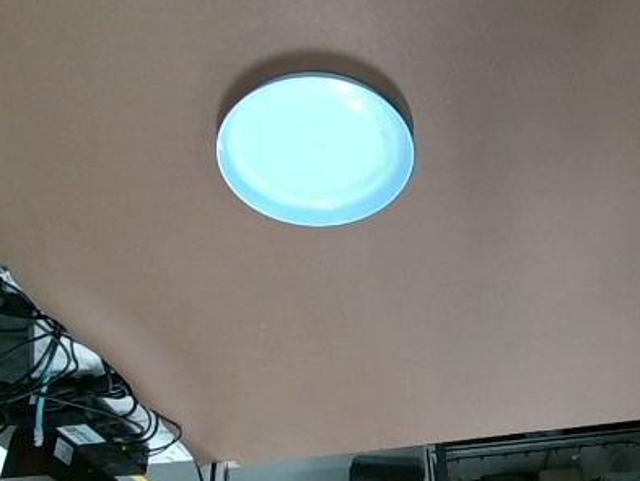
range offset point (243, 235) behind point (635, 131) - 12.6 centimetres
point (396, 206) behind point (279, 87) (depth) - 12.5 centimetres
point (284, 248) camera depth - 75.1 centimetres
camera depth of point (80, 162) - 65.1 centimetres
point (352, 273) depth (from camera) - 78.7 centimetres
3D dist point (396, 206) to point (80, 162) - 32.4 centimetres
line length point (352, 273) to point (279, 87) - 28.9 centimetres
